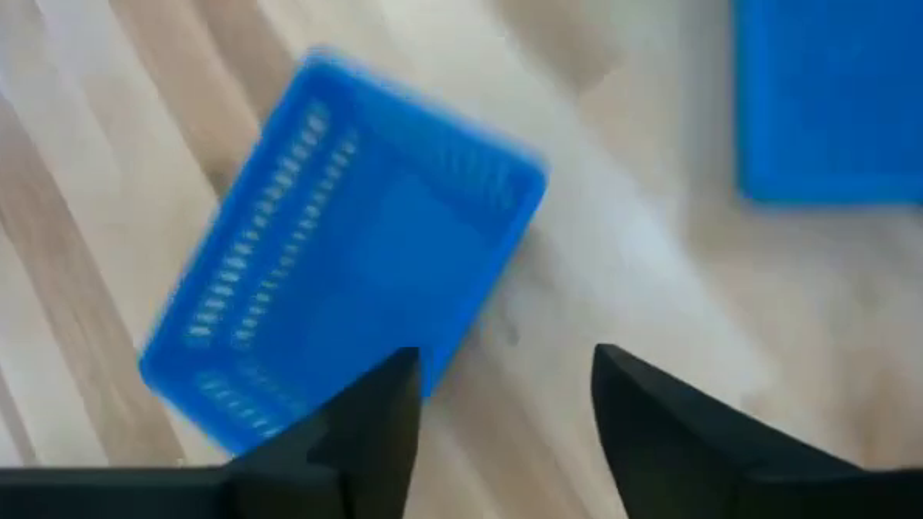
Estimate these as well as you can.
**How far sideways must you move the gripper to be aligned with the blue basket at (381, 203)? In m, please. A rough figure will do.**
Left by 0.05 m

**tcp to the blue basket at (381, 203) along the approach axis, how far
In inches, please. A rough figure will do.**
7 in

